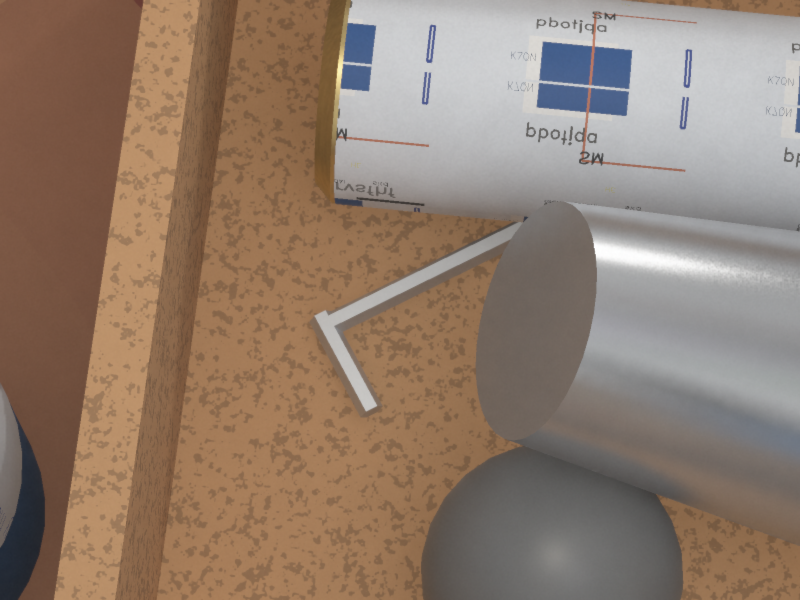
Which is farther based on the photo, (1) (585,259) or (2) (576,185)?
(2) (576,185)

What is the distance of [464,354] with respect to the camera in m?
0.590

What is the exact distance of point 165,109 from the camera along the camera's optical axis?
531 mm

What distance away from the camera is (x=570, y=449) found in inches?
19.89

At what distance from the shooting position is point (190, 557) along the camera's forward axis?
1.881 feet

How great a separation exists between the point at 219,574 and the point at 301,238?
8.4 cm

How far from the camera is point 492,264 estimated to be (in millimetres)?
597

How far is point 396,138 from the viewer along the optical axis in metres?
0.556

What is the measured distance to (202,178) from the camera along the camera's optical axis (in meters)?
0.579

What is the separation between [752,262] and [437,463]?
0.107 m

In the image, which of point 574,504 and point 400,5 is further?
point 400,5

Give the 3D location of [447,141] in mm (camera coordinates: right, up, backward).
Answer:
(11, 35, -555)

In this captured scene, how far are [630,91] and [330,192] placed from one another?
0.237ft

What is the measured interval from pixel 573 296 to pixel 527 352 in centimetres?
1.9

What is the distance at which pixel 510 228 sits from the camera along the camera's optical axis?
0.595m

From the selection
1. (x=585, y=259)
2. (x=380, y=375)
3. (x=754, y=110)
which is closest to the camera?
(x=585, y=259)

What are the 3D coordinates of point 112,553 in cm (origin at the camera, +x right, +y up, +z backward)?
(-5.7, -5.1, -50.0)

